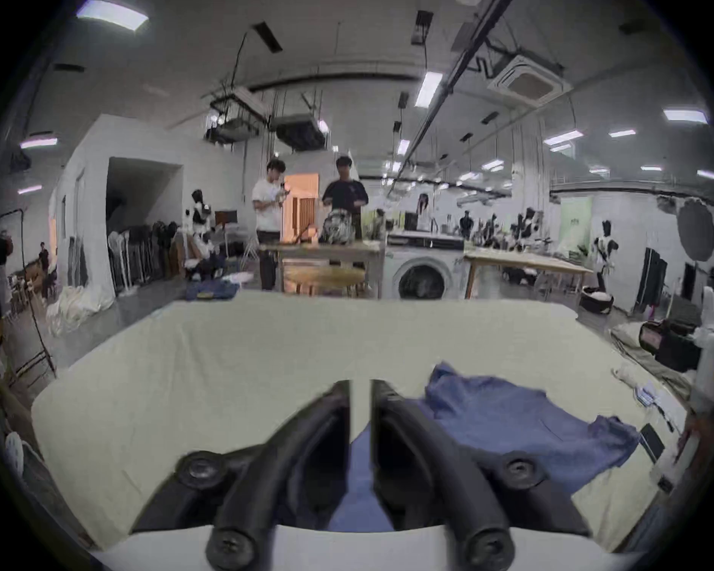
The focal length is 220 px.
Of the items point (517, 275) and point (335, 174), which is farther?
point (335, 174)

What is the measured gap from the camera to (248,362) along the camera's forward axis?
49.8 centimetres

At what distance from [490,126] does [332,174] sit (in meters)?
6.582

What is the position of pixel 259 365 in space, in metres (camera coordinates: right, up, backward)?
(-0.250, -0.204, -0.493)

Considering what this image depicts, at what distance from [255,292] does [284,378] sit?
669mm

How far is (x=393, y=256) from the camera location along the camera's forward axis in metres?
1.475

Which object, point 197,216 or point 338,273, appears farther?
point 197,216

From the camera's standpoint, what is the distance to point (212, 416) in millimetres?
314

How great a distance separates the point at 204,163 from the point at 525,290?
7704 millimetres

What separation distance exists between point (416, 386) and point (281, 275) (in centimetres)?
165.0

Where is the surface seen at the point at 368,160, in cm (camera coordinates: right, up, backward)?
(45.2, 498.3, -769.8)

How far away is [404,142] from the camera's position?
19.206 feet

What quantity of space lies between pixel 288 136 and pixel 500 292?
6000mm

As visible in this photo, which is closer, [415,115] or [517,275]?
[517,275]

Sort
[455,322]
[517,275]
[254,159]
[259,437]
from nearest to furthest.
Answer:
[259,437]
[455,322]
[517,275]
[254,159]

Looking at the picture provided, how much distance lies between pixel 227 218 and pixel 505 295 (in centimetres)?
634.8

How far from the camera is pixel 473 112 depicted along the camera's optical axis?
5184mm

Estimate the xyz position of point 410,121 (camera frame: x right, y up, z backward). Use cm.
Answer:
(208.4, 644.0, -676.0)

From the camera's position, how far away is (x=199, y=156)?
143.13 inches

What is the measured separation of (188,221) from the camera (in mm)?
2772

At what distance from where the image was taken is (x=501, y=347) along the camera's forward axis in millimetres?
599

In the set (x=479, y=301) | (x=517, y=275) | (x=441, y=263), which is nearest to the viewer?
(x=479, y=301)

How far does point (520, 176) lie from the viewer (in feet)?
15.729
